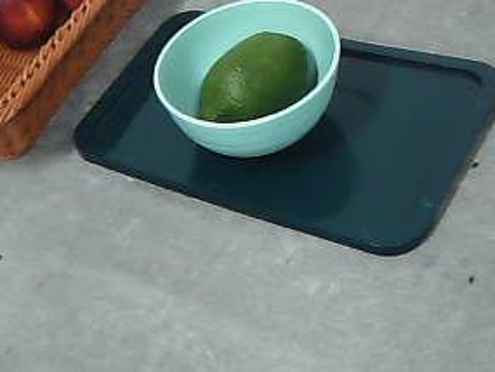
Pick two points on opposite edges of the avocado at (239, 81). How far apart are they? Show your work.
True size ≈ 7.2 cm
Edges: (201, 95), (309, 58)
Size in pixels = √((309 − 201)² + (95 − 58)²) = 114 px
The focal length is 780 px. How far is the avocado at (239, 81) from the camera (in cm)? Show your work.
Distance = focal length × true size / size in pixels = 780 × 7.2 / 114 = 49.3 cm
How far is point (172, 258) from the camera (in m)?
0.492
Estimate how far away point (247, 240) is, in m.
0.487
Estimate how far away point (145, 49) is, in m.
0.617
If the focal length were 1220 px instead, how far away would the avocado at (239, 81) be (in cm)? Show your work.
Distance = focal length × true size / size in pixels = 1220 × 7.2 / 114 = 77.1 cm
